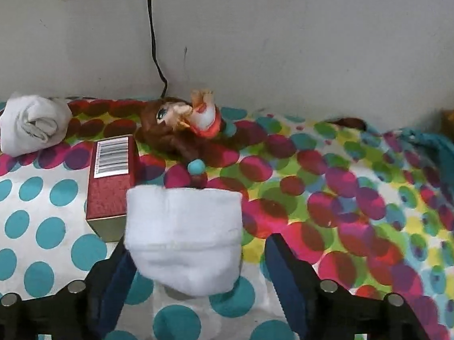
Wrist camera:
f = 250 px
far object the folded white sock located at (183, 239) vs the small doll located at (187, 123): the small doll
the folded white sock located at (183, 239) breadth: 4.8 cm
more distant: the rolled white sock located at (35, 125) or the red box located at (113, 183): the rolled white sock
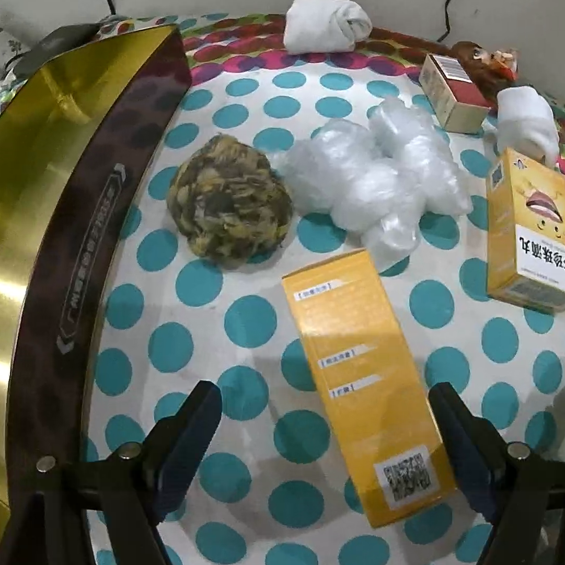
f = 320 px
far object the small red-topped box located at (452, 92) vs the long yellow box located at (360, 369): the small red-topped box
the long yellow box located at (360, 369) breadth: 3.0 cm
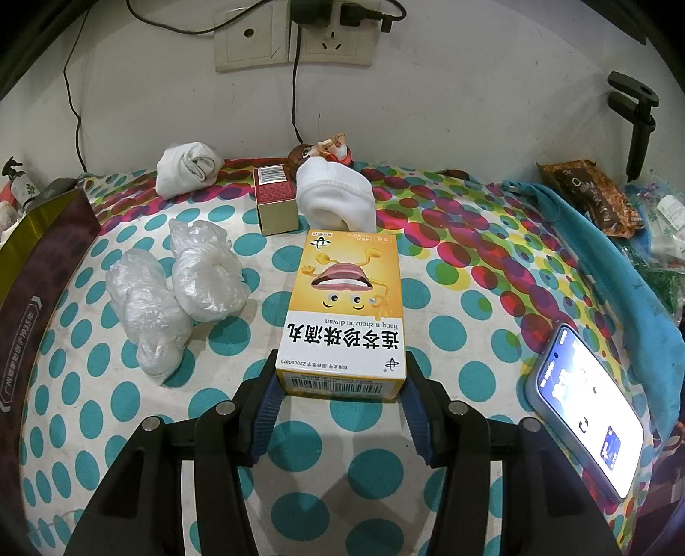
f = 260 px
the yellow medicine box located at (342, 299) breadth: 4.9 cm
